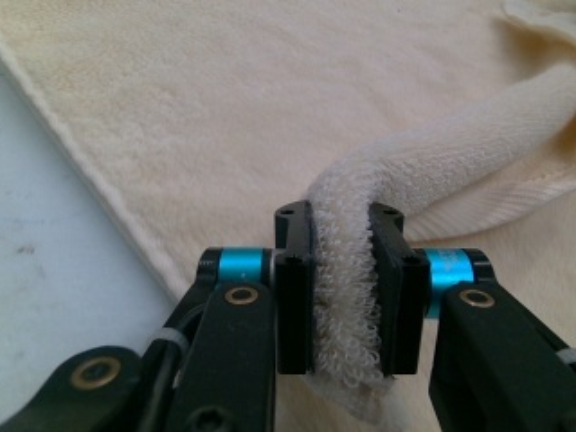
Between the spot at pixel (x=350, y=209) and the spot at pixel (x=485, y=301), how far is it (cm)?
They're about 3.9 centimeters apart.
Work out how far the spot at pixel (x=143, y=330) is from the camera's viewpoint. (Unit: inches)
The camera is 4.7 inches from the spot at pixel (x=143, y=330).
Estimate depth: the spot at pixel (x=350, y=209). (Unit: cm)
The camera is 9.8 centimeters from the spot at pixel (x=350, y=209).
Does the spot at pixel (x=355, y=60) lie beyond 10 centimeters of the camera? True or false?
true
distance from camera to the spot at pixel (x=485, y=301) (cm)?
The depth is 6.9 centimeters.
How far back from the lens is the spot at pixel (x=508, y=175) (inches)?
I'd say 6.2 inches.
